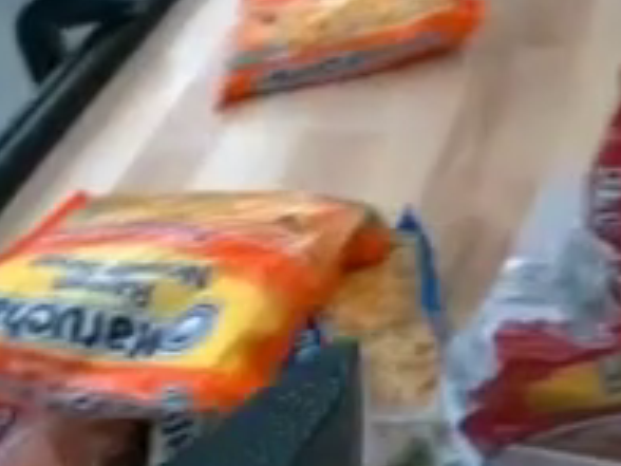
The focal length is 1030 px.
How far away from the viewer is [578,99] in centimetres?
48.6

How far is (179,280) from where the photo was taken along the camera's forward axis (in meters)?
0.334

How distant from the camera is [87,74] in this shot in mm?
595

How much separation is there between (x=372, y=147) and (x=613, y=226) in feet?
0.826

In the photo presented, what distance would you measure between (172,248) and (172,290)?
2.1 cm

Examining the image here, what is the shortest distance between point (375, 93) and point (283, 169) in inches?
2.81

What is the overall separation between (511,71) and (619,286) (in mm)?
291

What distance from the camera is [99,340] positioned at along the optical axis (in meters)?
0.331

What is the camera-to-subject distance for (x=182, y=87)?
588 millimetres

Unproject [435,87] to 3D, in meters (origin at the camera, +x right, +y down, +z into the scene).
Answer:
(0.066, -0.075, 0.526)

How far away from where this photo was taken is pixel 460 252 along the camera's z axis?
1.390 feet

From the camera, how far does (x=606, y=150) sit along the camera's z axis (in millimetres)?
258

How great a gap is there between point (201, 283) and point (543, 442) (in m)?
0.120

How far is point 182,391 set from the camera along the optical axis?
303 mm

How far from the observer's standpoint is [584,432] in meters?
0.268

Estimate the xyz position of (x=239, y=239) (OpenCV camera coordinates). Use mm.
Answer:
(-23, 2, 349)

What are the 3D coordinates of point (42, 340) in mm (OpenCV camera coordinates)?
(-82, 34, 334)

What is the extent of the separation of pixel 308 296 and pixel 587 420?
111 millimetres
